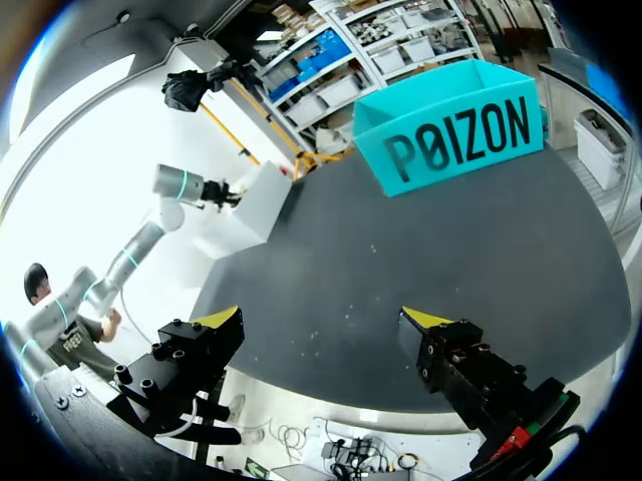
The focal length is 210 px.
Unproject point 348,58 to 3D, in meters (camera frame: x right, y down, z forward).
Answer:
(0.257, -1.731, 1.497)

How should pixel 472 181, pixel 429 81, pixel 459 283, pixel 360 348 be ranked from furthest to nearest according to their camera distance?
pixel 429 81 > pixel 472 181 > pixel 360 348 > pixel 459 283

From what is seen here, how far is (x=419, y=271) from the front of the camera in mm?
295

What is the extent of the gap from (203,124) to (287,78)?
131.2cm

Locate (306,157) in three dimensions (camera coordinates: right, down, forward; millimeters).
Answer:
(-181, -925, 2339)

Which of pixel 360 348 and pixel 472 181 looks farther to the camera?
pixel 472 181

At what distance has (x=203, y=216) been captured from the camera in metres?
1.65

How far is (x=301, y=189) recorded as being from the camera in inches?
28.48

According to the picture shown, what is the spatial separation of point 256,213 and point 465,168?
578 millimetres

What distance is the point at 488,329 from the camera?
0.593 feet

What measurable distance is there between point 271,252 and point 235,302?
18.1cm

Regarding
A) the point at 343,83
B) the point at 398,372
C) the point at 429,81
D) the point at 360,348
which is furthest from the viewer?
the point at 343,83

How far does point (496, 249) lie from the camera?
0.751 ft

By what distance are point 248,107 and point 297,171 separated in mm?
980

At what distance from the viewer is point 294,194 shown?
73.7 centimetres

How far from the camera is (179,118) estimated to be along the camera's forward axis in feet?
4.83

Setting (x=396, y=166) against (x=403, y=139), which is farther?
(x=396, y=166)

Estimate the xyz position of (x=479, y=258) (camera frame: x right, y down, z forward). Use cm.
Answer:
(22.5, 2.9, 24.0)

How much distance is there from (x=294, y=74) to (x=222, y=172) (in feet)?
5.40

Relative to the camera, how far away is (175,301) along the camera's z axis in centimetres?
131.7

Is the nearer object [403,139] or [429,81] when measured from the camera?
[403,139]

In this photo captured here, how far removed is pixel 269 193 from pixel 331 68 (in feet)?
5.97

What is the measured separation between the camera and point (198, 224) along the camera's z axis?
1603mm
